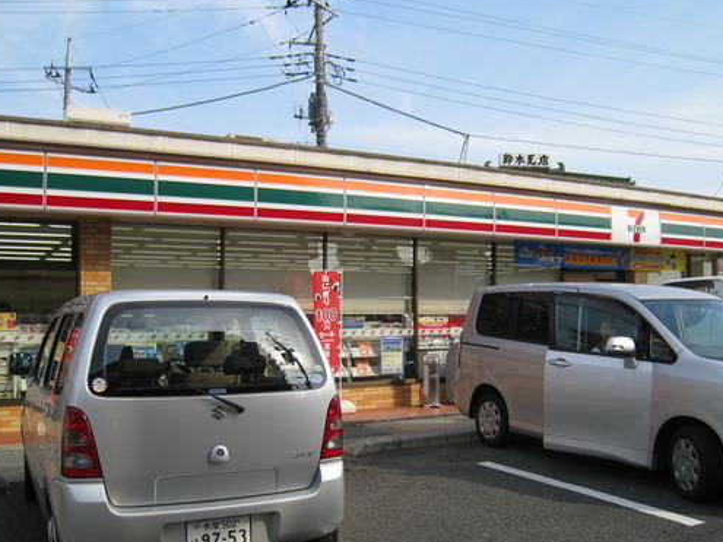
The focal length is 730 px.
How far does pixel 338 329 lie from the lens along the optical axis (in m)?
10.6

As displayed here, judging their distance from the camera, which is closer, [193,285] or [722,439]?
[722,439]

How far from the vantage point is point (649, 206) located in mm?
14726

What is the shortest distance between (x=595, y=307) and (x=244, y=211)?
5.00 meters

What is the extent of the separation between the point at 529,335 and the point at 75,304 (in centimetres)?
468

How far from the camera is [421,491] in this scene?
21.1 ft

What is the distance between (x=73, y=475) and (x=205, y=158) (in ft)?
21.8

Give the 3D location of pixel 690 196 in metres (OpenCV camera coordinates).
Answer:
(7.14, -1.62, 15.93)

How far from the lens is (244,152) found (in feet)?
34.1

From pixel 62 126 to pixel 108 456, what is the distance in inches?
263

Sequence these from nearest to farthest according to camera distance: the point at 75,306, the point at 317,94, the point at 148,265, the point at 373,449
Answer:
the point at 75,306
the point at 373,449
the point at 148,265
the point at 317,94

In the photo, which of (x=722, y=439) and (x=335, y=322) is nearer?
(x=722, y=439)

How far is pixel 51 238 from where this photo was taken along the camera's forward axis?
9.71 metres

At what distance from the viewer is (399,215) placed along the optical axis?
1122 centimetres

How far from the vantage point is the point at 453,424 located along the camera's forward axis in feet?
32.4

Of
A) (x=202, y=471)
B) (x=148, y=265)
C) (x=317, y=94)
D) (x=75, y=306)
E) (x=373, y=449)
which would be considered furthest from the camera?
(x=317, y=94)

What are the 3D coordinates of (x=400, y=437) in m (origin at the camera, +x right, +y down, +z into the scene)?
(0.46, 1.96, 8.58)

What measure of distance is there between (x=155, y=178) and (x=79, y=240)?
54.0 inches

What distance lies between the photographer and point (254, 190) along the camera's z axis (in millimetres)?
10090

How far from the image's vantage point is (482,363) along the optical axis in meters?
8.27

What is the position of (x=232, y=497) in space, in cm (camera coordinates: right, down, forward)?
(-69, 122, 393)

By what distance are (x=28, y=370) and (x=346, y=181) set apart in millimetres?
5893
